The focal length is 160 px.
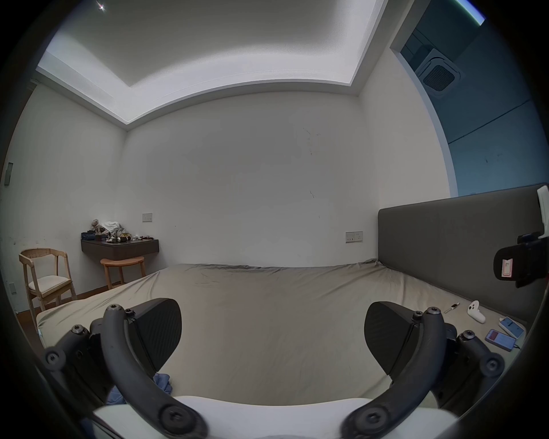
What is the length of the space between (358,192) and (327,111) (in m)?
0.934

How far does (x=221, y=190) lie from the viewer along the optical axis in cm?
147.0

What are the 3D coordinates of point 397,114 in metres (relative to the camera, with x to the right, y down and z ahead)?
(0.988, -0.858, 0.882)

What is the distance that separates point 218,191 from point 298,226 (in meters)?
0.809

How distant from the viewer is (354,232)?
55.04 inches

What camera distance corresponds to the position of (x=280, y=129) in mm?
1453

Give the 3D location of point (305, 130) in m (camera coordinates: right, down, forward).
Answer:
(0.307, -0.892, 1.439)

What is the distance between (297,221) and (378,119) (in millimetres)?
1302

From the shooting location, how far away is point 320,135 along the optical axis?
56.30 inches

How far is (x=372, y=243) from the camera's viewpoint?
1.384 meters

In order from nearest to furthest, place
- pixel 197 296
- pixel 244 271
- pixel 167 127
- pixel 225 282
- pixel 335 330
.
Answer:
pixel 335 330 → pixel 197 296 → pixel 225 282 → pixel 244 271 → pixel 167 127

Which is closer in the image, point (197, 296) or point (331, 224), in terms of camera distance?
point (197, 296)

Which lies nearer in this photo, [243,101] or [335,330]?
[335,330]

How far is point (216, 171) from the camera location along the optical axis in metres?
1.477

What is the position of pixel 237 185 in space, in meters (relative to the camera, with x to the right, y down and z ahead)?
(-0.348, -0.320, 1.463)

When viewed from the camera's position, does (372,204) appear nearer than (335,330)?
No

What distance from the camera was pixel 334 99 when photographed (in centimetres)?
142.6

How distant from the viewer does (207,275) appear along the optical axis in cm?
116.4

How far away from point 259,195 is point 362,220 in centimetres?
98.6

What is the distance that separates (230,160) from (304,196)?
30.84 inches

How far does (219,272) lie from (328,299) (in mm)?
909

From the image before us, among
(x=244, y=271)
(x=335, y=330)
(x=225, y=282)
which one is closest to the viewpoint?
(x=335, y=330)

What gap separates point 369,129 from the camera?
136.4cm
